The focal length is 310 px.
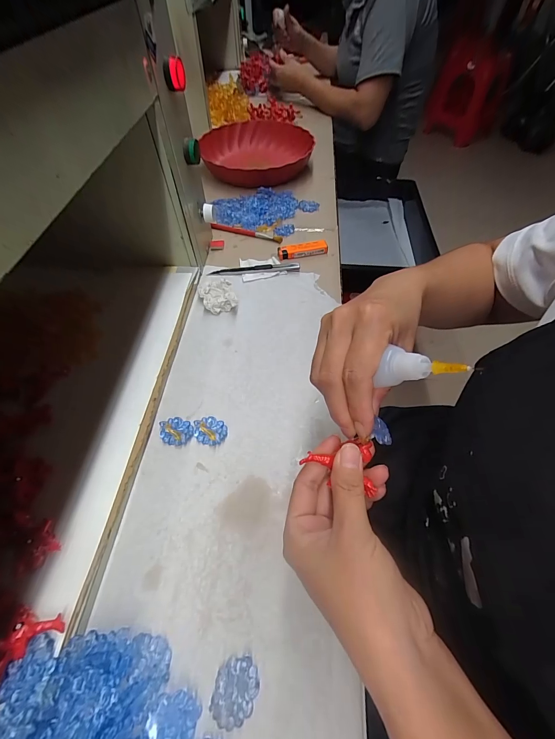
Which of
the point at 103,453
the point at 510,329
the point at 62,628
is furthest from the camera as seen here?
the point at 510,329

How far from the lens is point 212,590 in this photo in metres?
0.258

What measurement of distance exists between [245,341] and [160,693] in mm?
329

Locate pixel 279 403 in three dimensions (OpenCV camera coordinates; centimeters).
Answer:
(0.2, 4.0, 35.9)

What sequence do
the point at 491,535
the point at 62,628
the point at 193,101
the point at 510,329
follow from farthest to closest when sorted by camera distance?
the point at 193,101 > the point at 510,329 > the point at 62,628 > the point at 491,535

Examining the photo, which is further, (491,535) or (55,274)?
(55,274)

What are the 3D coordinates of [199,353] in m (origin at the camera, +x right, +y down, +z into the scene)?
(-0.101, -0.021, 0.403)

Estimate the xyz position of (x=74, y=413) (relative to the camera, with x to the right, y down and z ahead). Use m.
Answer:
(-0.220, 0.047, 0.335)

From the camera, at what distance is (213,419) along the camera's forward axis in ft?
1.129

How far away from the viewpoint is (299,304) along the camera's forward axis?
450 millimetres

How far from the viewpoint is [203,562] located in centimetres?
26.9

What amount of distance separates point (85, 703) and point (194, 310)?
388mm

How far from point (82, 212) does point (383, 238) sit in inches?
33.43

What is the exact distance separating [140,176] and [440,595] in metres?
0.531

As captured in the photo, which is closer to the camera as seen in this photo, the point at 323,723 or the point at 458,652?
the point at 323,723

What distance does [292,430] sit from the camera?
1.113 ft

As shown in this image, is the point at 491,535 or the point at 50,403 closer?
the point at 491,535

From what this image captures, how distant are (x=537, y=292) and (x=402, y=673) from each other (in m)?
0.306

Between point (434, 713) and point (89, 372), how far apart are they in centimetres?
39.7

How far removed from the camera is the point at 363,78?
0.757m

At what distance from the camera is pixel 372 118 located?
2.718 feet

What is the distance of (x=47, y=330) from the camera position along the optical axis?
380 millimetres

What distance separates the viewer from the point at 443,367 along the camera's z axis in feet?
0.539
